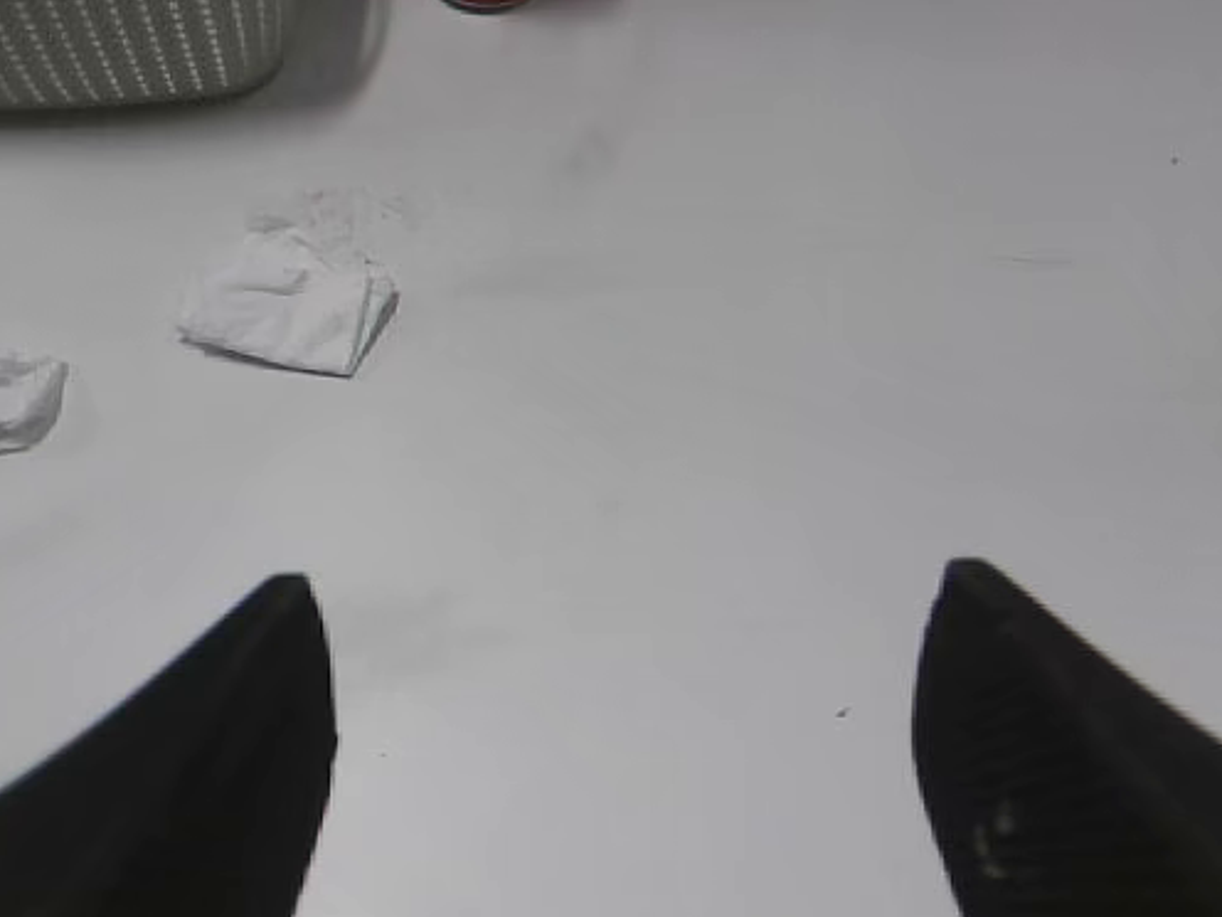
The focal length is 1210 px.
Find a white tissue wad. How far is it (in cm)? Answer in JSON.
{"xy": [284, 306], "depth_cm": 42.3}
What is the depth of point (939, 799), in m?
0.115
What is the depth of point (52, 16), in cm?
45.0
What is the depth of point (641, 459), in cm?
39.3
